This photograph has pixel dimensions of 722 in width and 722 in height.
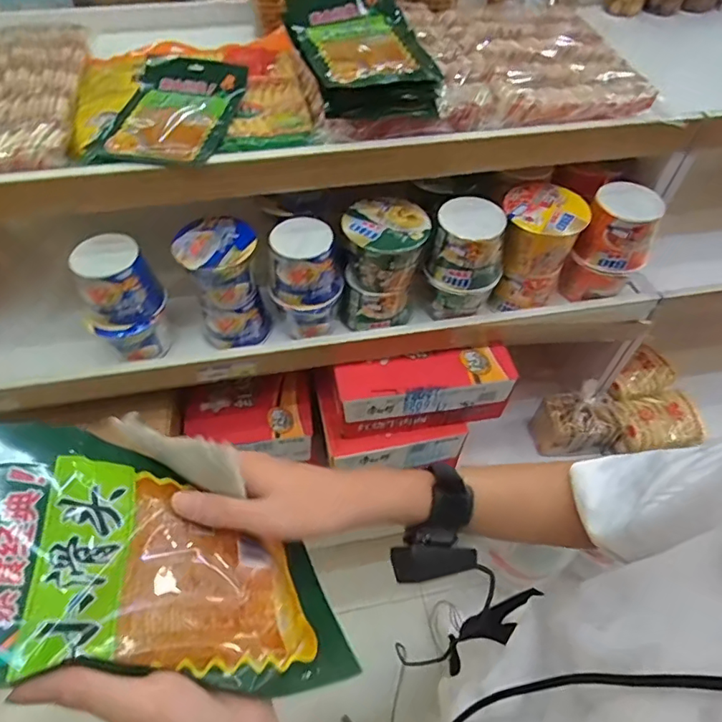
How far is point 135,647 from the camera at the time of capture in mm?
303

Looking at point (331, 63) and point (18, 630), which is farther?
point (331, 63)

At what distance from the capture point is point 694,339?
1.43 meters

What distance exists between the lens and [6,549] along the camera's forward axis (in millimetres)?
303

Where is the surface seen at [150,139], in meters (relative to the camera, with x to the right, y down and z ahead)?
(-0.335, -0.352, 0.816)

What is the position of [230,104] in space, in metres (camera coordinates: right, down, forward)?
(-0.222, -0.438, 0.877)

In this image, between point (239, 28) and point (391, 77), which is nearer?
point (391, 77)

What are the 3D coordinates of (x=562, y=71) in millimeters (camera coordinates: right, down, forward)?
(358, -514, 912)

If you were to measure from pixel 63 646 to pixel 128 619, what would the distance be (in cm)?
3.6

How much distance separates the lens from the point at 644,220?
888 mm

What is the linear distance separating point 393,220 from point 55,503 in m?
0.69

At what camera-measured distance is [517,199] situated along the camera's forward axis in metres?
0.90

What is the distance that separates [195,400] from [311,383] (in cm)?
24.9

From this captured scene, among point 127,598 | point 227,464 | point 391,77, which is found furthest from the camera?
point 391,77

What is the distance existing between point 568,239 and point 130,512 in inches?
30.48

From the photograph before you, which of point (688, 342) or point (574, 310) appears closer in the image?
point (574, 310)

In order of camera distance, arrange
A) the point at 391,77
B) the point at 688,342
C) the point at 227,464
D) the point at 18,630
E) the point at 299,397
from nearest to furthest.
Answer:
the point at 18,630 → the point at 227,464 → the point at 391,77 → the point at 299,397 → the point at 688,342

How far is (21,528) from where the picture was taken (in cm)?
31.2

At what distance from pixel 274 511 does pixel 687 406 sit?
1196 millimetres

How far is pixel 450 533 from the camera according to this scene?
42.8 cm

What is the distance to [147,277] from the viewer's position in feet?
2.88

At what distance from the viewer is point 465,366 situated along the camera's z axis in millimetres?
990

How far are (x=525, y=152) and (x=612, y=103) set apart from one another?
0.15 metres
